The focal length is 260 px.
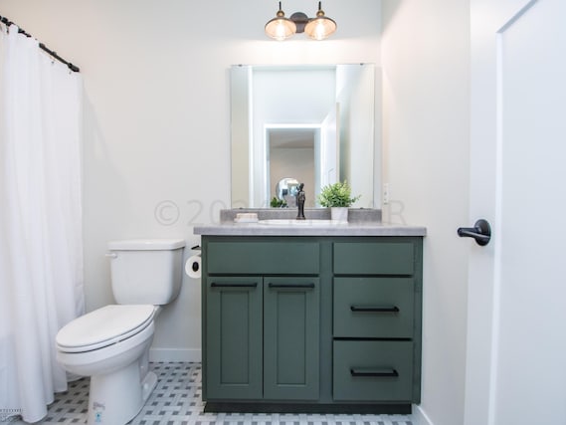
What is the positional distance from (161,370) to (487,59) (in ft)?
7.00

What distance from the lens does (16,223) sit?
1.21m

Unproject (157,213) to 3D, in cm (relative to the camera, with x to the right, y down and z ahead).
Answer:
(-85, 1, 171)

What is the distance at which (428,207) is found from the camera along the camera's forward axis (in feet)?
3.76

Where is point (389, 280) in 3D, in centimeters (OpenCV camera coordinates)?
(49, 31, 118)

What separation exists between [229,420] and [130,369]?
54 cm

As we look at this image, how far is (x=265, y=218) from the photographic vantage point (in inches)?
67.7

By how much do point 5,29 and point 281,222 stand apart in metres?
1.67

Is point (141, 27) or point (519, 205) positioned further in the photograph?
point (141, 27)

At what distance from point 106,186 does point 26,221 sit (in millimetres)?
520

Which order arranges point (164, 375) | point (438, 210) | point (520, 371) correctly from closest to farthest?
point (520, 371) → point (438, 210) → point (164, 375)

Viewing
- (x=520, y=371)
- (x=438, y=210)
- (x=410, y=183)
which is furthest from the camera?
(x=410, y=183)

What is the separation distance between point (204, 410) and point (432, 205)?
4.77ft

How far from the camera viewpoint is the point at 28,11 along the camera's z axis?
1.67 metres

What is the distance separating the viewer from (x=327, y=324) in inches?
46.9

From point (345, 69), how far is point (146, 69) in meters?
1.33

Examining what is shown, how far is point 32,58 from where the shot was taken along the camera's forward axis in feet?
4.28

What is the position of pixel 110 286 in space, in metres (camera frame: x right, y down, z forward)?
(-1.18, 0.50, 1.74)

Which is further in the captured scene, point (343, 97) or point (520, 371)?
point (343, 97)

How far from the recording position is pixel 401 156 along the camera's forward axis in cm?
143

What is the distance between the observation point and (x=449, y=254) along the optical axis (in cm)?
99

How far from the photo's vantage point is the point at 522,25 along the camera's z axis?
0.54m

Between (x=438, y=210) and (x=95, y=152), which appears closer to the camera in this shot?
(x=438, y=210)
